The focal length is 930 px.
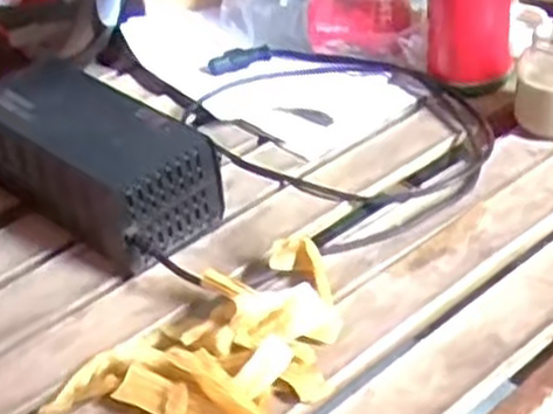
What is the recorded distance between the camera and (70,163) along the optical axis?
0.730 m

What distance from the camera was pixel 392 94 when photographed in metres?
0.932

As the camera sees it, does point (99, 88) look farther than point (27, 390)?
Yes

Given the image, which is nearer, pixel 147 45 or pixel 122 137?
pixel 122 137

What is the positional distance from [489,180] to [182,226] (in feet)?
0.862

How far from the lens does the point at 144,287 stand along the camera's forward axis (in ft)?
2.399

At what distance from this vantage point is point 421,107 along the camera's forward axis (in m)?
0.882

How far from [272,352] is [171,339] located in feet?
0.277

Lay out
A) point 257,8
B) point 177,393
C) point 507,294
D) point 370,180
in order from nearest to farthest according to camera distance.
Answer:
1. point 177,393
2. point 507,294
3. point 370,180
4. point 257,8

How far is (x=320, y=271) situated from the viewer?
27.83 inches

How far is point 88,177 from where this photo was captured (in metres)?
0.721

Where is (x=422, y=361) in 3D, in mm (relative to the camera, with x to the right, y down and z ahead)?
(100, 106, 625)

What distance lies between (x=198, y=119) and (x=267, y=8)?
13.6 cm

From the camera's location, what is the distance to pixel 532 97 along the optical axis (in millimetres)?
798

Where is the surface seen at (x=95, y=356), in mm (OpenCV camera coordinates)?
(-130, 107, 671)

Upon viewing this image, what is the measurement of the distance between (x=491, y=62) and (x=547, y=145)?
152mm

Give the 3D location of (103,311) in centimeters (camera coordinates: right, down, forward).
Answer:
(-13.0, 7.9, 70.7)

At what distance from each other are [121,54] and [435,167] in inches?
14.43

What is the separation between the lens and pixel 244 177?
33.12 inches

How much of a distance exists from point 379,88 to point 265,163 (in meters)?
0.166

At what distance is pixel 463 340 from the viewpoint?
0.636m

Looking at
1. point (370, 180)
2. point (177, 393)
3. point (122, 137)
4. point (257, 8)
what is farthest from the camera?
point (257, 8)

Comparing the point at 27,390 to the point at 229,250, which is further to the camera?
the point at 229,250
